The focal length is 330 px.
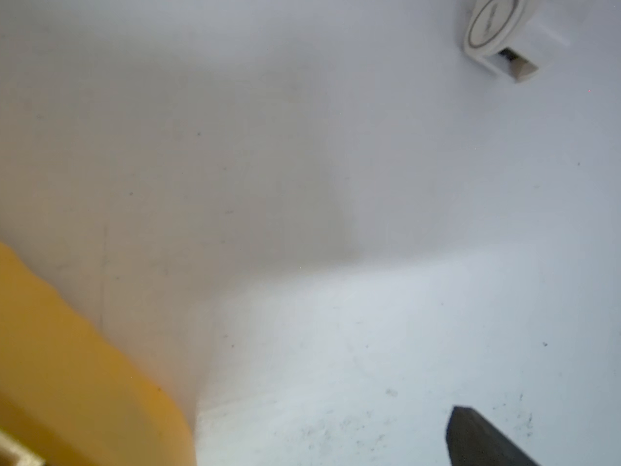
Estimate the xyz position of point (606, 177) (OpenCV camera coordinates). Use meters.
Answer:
(0.161, -0.028, 0.196)

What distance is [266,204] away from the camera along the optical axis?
0.415 ft

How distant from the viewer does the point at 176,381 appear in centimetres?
12.2

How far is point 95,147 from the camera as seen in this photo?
10.2cm

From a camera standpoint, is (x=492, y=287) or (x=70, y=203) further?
(x=492, y=287)

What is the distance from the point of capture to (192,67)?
0.361 ft

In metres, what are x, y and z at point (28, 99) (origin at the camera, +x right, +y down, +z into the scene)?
(-0.087, -0.038, 0.094)

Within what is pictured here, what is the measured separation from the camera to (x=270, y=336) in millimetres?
134

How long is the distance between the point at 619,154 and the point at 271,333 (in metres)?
0.211

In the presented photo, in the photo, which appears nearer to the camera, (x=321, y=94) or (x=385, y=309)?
(x=321, y=94)

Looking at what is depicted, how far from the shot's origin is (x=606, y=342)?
218 millimetres

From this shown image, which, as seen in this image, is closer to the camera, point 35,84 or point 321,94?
point 35,84

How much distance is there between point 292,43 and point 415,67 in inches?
2.14

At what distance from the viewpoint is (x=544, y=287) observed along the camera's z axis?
0.190 m

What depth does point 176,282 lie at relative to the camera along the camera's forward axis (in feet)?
0.385

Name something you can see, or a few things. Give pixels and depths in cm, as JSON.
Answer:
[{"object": "white drive", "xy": [512, 18], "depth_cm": 13.1}]

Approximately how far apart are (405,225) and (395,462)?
0.112 m

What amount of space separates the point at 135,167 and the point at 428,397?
166 mm
